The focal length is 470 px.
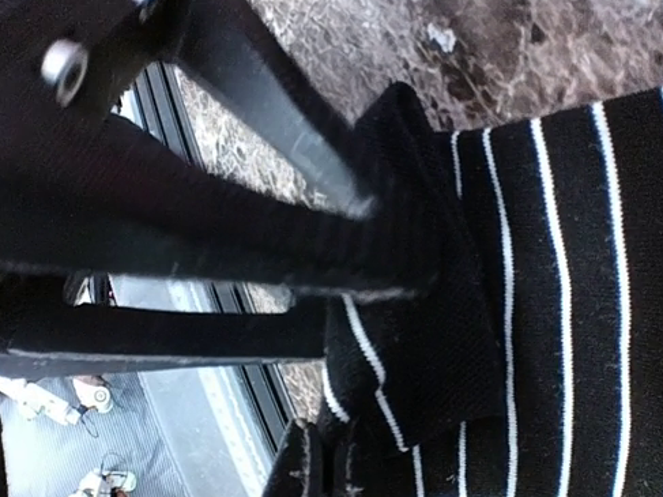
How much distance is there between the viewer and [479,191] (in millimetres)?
81

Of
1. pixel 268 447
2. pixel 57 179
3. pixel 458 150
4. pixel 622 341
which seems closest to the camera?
pixel 57 179

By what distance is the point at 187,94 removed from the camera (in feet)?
0.67

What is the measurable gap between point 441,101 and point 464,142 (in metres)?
0.01

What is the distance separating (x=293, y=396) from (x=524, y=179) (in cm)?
13.9

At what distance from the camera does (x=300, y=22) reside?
0.397 ft

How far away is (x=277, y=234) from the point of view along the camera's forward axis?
5.8 centimetres

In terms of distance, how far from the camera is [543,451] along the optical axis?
2.98 inches

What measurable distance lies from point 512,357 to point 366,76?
2.75 inches

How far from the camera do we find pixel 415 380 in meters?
0.08

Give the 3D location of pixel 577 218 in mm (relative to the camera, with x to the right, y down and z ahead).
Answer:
(39, -5, 66)

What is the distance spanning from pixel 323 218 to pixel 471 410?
4.7 centimetres

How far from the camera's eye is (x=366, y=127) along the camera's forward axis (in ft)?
0.30

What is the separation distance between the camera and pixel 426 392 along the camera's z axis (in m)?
0.08

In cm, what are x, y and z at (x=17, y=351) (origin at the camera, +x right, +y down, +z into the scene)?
(-5.6, 1.8, 6.9)

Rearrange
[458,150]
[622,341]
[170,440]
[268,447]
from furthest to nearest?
[170,440], [268,447], [458,150], [622,341]

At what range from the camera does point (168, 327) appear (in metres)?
0.09

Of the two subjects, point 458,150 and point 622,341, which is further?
point 458,150

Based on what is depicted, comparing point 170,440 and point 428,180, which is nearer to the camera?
point 428,180

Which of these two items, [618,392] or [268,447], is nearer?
[618,392]

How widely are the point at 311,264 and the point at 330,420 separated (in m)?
0.04

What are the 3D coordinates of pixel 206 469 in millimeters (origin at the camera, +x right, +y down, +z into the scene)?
(-113, 197, 377)
